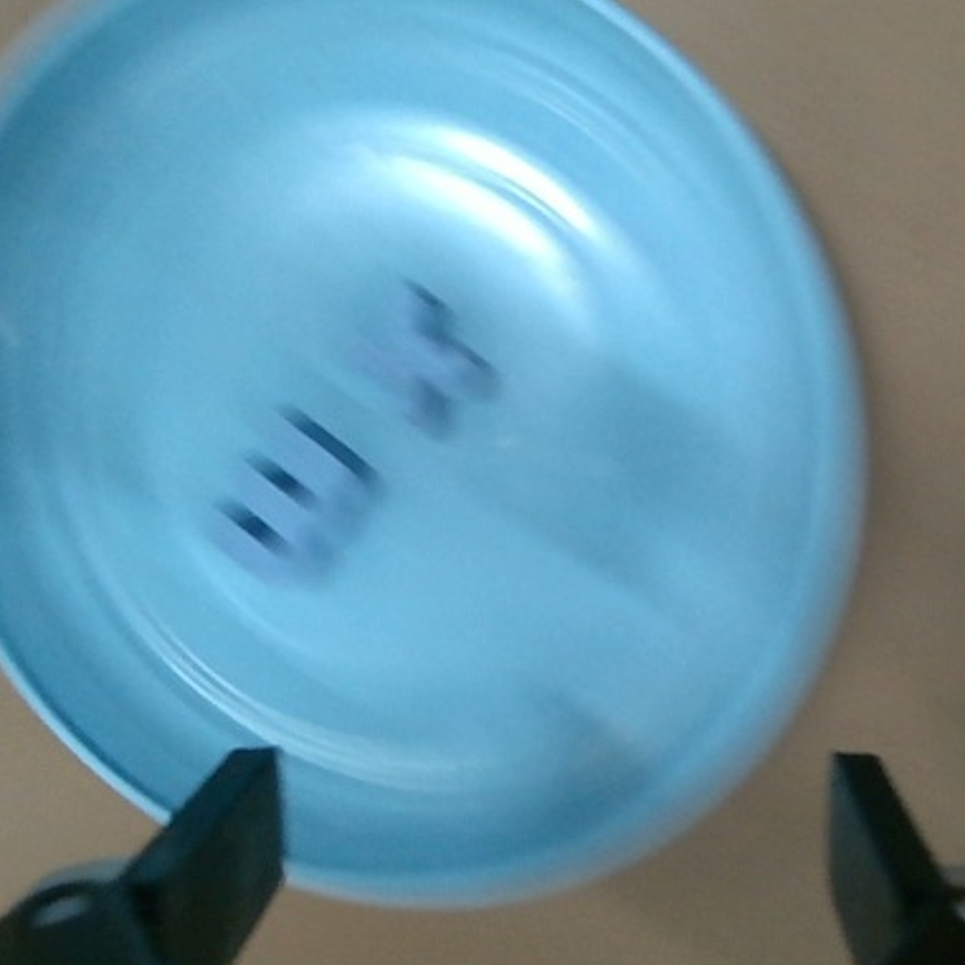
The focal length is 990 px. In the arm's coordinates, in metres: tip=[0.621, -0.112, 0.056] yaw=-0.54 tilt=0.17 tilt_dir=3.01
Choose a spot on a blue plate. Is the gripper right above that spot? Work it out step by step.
Blue plate: at (386, 398)
Going straight down, the gripper lands at: (603, 694)
Gap right in the image ≈ -0.047 m
Gap up in the image ≈ 0.064 m
Image right, in the arm's axes = (cos(yaw), sin(yaw)) = (cos(-0.54), sin(-0.54)) = (0.858, -0.514)
Image up, in the arm's axes = (-sin(yaw), cos(yaw)) = (0.514, 0.858)
Move = gap right * image right + gap up * image up = -0.047 * (0.858, -0.514) + 0.064 * (0.514, 0.858) = (-0.007, 0.079) m
Target = tip + move = (0.621, -0.112) + (-0.007, 0.079) = (0.614, -0.033) m
Distance to move = sqrt((-0.007)^2 + 0.079^2) = 0.079 m
Lined up (within 0.02 m)? 0.079 >= 0.02, so no
